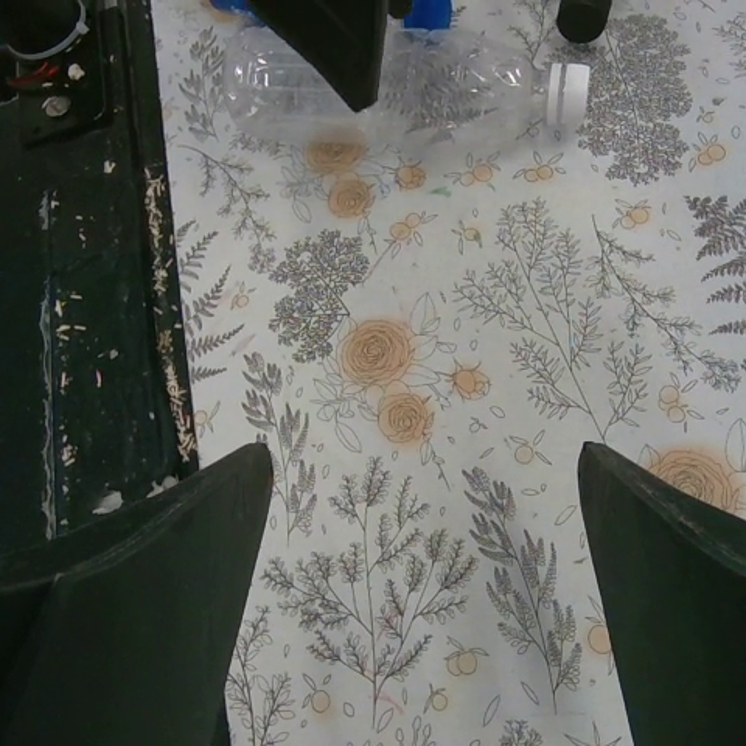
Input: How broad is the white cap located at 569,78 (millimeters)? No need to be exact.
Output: 21
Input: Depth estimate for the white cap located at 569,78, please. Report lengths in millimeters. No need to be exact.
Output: 321
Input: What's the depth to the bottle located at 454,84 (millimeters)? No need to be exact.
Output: 393
